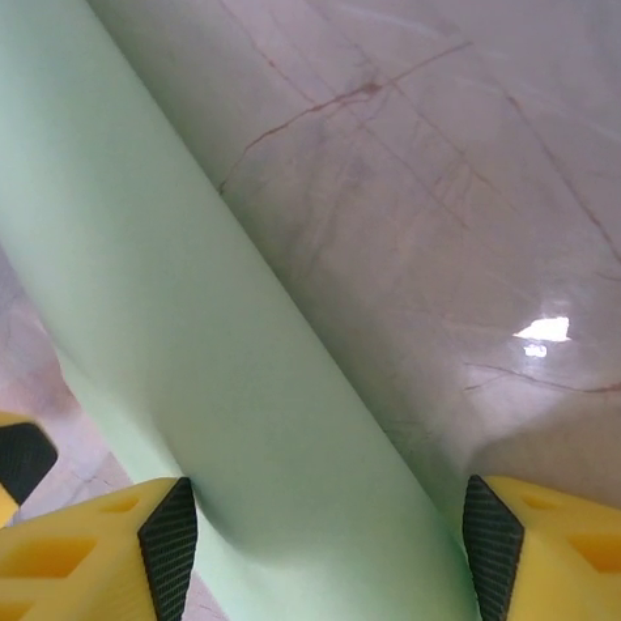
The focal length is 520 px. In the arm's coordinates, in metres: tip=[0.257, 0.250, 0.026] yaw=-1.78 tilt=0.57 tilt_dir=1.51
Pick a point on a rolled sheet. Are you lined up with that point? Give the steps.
Rolled sheet: at (171, 322)
Going straight down, the gripper lands at: (328, 502)
Offset right in the picture ≈ -0.035 m
Offset up in the picture ≈ 0.026 m
Picture right, in the arm's axes = (cos(yaw), sin(yaw)) = (cos(-1.78), sin(-1.78)) = (-0.208, -0.978)
Picture up, in the arm's axes = (-sin(yaw), cos(yaw)) = (0.978, -0.208)
Move = offset right × picture right + offset up × picture up = -0.035 × (-0.208, -0.978) + 0.026 × (0.978, -0.208) = (0.033, 0.029) m
New position = tip + move = (0.257, 0.250) + (0.033, 0.029) = (0.290, 0.279) m
Distance to move = √(0.033² + 0.029²) = 0.044 m
Lined up (within 0.02 m)? 0.044 ≥ 0.02, so no
